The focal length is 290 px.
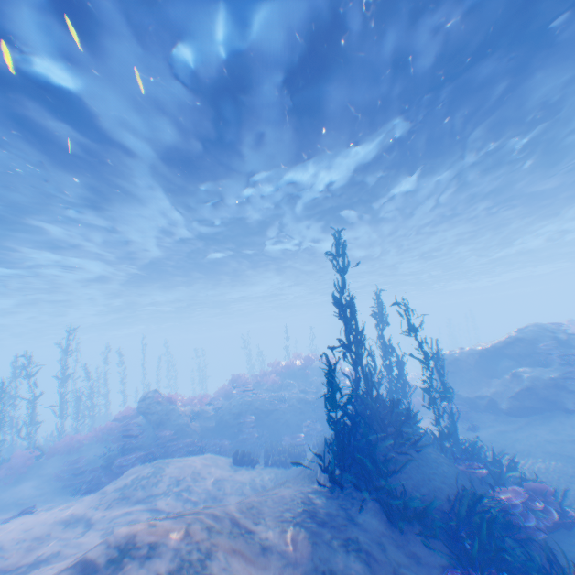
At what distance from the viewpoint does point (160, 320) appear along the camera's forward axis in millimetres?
48955

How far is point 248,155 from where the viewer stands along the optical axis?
11.7 m

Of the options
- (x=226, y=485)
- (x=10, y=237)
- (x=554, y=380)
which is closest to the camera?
(x=226, y=485)

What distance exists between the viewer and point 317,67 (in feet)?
27.6

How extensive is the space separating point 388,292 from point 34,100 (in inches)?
1957

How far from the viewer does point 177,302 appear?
1466 inches

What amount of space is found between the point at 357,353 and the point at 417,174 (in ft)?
34.3

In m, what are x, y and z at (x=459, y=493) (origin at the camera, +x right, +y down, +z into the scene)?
(4.33, 5.21, 7.41)

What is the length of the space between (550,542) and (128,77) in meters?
16.0

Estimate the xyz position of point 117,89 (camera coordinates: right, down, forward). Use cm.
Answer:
(-482, -563, 830)

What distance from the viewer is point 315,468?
8.04 meters

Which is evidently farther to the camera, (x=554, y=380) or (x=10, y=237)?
(x=10, y=237)

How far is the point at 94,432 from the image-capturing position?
51.7 feet

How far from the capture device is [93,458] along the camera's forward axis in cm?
1478

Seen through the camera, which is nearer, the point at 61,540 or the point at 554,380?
the point at 61,540

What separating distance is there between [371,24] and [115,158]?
31.1 feet

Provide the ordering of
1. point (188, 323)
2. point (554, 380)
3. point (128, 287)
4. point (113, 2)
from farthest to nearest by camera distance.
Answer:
point (188, 323) → point (128, 287) → point (554, 380) → point (113, 2)

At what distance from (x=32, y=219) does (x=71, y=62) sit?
10.0 meters

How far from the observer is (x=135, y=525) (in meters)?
4.37

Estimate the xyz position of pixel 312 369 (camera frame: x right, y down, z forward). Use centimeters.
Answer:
(187, 610, 2180)

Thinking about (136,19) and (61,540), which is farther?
(61,540)

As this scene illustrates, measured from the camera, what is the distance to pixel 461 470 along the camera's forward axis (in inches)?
359

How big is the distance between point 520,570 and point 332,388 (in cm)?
510
